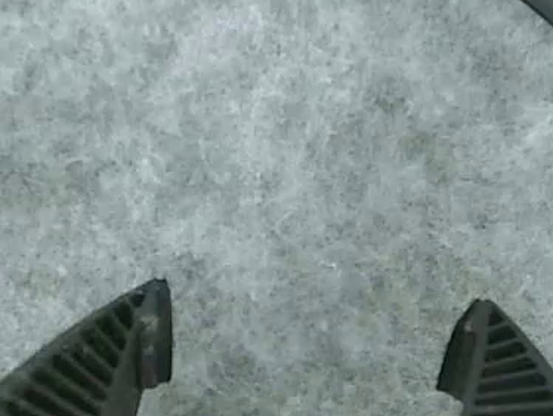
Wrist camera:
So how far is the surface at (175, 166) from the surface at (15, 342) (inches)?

~1.8 inches

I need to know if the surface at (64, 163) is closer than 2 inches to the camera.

No

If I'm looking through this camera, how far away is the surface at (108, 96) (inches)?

~5.0 inches

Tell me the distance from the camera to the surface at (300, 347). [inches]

~5.5 inches

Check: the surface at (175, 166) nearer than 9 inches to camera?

Yes

